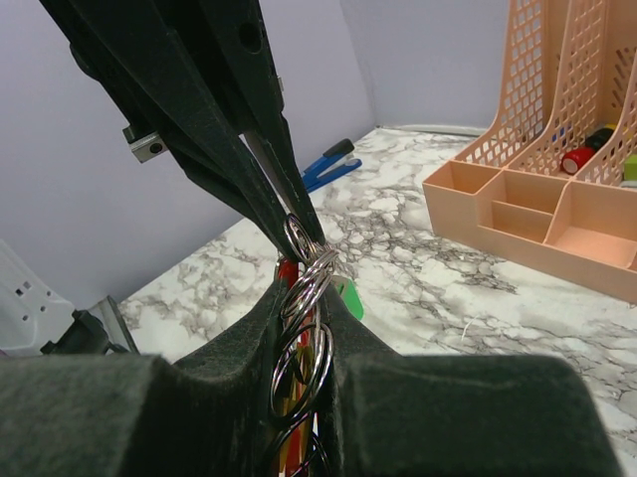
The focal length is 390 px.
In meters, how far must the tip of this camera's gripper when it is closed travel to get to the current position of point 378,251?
0.45

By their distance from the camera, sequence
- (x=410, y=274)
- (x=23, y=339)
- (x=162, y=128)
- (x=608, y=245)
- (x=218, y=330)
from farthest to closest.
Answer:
(x=218, y=330)
(x=410, y=274)
(x=608, y=245)
(x=23, y=339)
(x=162, y=128)

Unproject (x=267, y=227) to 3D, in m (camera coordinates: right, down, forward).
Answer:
(-0.020, -0.005, 0.151)

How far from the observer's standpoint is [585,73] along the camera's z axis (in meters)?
0.54

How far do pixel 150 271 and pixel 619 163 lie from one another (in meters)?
0.79

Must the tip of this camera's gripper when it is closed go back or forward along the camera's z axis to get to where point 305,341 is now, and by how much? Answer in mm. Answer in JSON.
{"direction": "back", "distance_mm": 24}

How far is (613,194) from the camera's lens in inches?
15.59

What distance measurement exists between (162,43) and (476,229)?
449 millimetres

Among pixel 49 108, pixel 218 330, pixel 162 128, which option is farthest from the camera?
pixel 49 108

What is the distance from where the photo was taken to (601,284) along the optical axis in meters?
0.40

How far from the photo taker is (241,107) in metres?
0.14

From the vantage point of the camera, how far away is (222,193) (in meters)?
0.18

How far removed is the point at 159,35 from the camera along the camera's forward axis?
123mm

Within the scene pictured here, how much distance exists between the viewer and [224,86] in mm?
143

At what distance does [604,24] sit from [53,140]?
83.5 cm

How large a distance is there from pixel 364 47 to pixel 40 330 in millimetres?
829

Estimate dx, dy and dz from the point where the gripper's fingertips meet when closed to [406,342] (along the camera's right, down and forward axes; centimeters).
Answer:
(10.4, 9.6, 29.0)

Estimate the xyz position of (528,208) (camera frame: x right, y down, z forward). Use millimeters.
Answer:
(260, -40, 486)

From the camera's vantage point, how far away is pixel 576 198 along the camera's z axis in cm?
42.9

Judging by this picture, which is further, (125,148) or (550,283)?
(125,148)

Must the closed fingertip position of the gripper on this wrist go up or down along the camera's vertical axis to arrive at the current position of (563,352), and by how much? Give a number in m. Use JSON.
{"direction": "down", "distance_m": 0.089}

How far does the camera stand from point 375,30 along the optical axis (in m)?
0.84

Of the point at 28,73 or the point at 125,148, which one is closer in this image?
the point at 28,73

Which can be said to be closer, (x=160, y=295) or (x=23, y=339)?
(x=23, y=339)

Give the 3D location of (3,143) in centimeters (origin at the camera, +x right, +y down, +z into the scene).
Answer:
(-48.6, -14.9, 59.4)

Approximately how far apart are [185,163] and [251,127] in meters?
0.05

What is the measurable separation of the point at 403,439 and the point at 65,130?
763 millimetres
